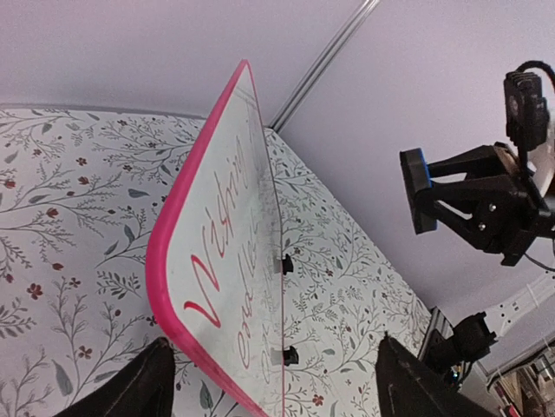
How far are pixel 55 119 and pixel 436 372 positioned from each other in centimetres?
85.3

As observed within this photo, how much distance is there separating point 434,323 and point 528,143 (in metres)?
0.631

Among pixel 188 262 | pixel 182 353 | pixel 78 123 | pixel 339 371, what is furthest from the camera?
pixel 78 123

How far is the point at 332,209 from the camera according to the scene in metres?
0.729

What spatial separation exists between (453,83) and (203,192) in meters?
0.735

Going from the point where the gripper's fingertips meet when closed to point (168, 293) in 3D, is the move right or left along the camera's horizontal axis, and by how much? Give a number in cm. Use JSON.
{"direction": "left", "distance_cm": 3.5}

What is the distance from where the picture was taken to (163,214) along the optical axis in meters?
0.106

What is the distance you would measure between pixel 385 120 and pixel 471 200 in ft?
1.965

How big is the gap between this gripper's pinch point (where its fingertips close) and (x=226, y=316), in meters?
0.059

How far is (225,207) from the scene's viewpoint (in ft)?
0.575

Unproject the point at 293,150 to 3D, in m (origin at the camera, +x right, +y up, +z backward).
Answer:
(0.059, 0.168, -0.918)

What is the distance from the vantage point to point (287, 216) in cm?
58.5

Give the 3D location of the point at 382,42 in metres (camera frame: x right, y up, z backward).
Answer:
(0.302, 0.452, -0.704)

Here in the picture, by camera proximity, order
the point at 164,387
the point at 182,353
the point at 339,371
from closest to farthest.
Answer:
the point at 164,387, the point at 182,353, the point at 339,371

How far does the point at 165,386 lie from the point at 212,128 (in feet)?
0.449

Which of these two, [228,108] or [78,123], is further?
[78,123]

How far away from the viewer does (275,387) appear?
0.828ft

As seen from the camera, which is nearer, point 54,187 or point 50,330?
point 50,330

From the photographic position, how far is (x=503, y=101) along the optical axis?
1.756 feet

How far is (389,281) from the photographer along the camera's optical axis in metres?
0.646

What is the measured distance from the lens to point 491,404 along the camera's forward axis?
1.675ft

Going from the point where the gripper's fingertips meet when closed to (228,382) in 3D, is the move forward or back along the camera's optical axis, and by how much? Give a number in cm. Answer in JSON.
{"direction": "forward", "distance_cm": 3.4}

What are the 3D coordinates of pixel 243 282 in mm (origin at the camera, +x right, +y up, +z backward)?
(-21, -53, -194)

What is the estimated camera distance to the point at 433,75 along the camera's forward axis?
636mm

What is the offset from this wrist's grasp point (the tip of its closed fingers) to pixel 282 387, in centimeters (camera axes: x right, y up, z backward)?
(0.8, -15.7, -20.0)

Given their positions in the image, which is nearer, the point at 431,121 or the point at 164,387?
the point at 164,387

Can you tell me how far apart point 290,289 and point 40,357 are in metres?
0.348
